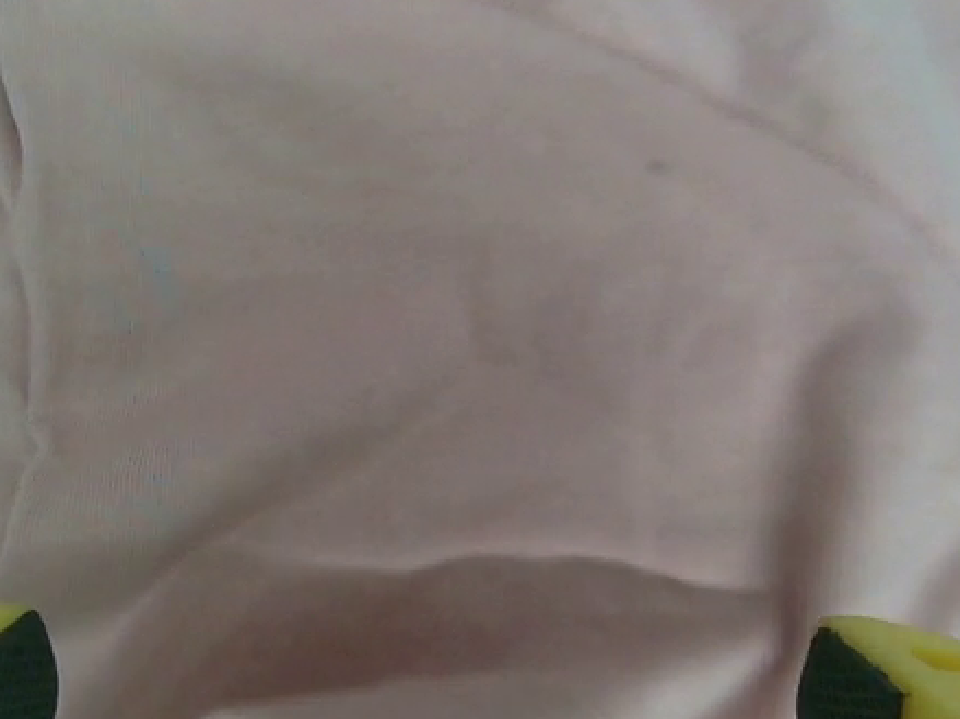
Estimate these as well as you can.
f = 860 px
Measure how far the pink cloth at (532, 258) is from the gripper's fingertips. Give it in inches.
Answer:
3.6
